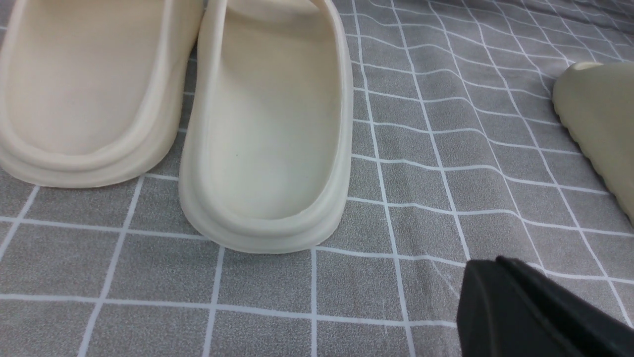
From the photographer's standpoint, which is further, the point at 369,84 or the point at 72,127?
the point at 369,84

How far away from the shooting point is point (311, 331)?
0.207 meters

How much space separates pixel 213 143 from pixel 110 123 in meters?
0.060

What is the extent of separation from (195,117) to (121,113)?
0.047 m

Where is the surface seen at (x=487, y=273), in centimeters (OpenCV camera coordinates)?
(4.0, 2.1, 10.6)

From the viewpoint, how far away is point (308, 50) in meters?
0.330

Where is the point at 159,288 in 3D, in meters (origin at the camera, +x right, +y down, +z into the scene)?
(-0.073, 0.048, 0.204)

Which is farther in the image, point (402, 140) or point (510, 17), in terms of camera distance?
point (510, 17)

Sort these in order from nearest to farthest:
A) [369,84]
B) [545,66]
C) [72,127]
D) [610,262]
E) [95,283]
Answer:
[95,283]
[72,127]
[610,262]
[369,84]
[545,66]

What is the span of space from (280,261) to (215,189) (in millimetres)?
50

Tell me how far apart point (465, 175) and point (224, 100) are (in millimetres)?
170

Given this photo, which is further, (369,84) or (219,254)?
(369,84)

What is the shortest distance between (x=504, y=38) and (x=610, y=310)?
0.322m

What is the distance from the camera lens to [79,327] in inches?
7.26

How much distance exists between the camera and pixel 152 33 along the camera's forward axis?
317 millimetres

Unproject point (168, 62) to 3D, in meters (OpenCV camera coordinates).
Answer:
(-0.090, -0.072, 0.267)

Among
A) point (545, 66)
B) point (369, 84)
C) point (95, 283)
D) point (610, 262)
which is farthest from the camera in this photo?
point (545, 66)

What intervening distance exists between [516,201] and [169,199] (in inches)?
8.94

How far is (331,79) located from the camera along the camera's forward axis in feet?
0.956

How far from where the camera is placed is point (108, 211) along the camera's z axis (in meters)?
0.224

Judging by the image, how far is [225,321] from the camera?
201 mm

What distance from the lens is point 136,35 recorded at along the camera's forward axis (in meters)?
0.312

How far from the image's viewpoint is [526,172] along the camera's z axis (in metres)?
0.334
